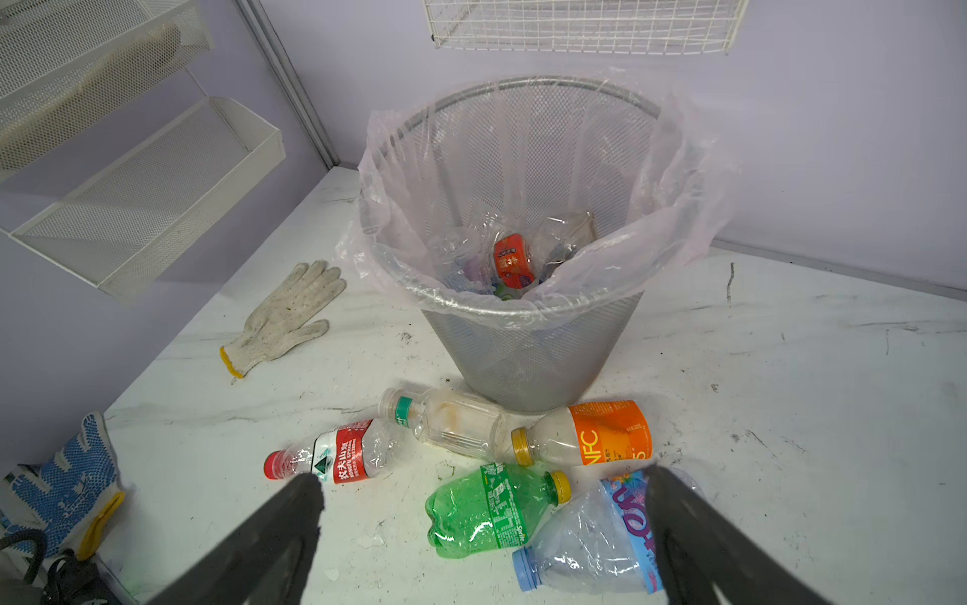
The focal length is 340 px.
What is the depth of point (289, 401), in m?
0.50
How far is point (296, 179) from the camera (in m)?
0.77
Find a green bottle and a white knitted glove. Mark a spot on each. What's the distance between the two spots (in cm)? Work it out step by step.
Green bottle: at (485, 511), depth ≈ 34.5 cm
White knitted glove: at (273, 333), depth ≈ 56.4 cm
Offset in the image plane ≈ 37.6 cm
Depth offset = 56.4 - 34.5 = 21.9 cm
Distance = √(offset in the image plane² + depth offset²) = √(37.6² + 21.9²) = 43.5 cm
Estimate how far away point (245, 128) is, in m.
0.59
